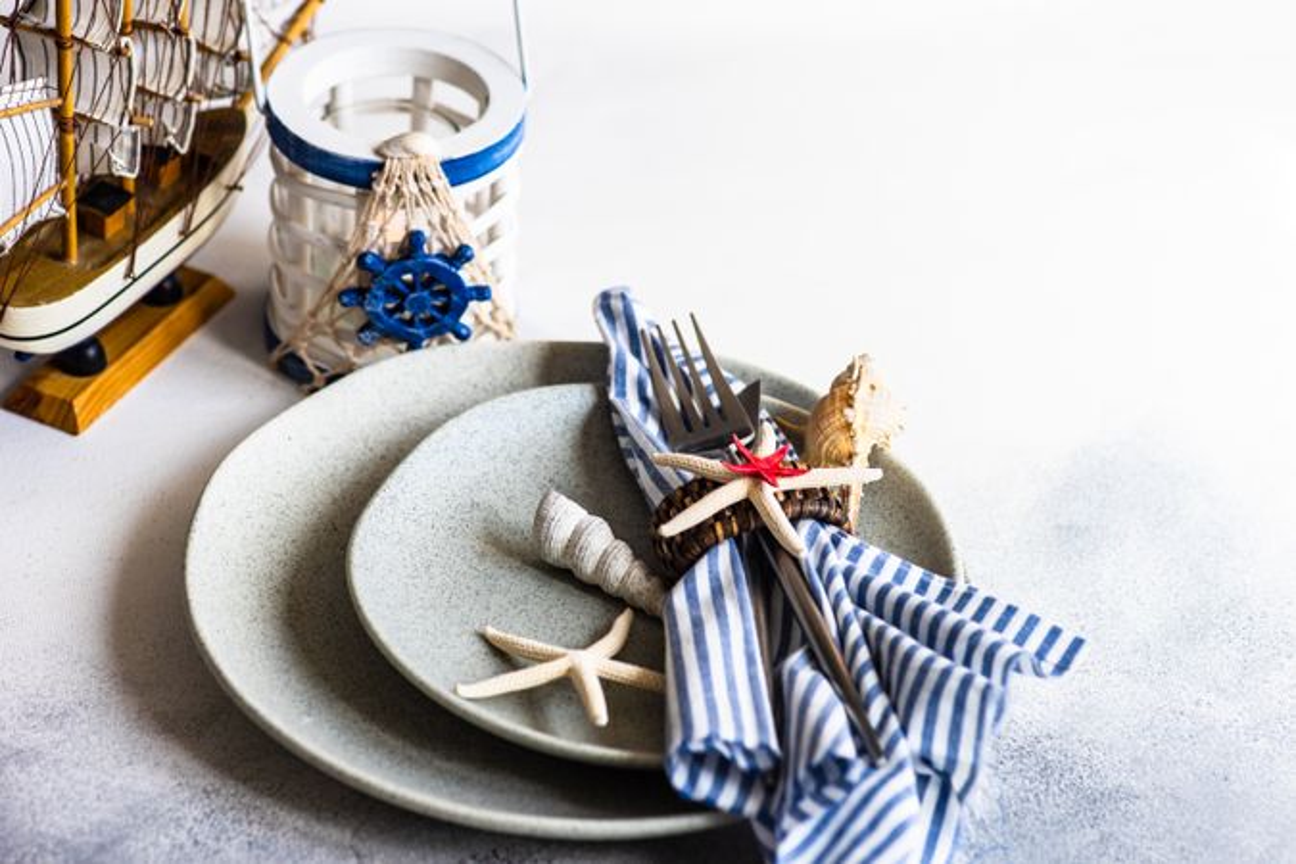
The z-distance from the camera to the white lantern is 0.92 m.
The scene depth at the point at (125,715) is 0.83 m.
Of the woven rope net and the point at (849,742), nearest the camera position is the point at (849,742).
Seen from the camera, the point at (1007,219) lies further off than the conch shell at (853,423) by about 0.27 m.
Between the point at (778,181) and the silver fork, the more distant from the lens is the point at (778,181).
The small starfish at (755,486) appears at a camera distance of 0.83 m.
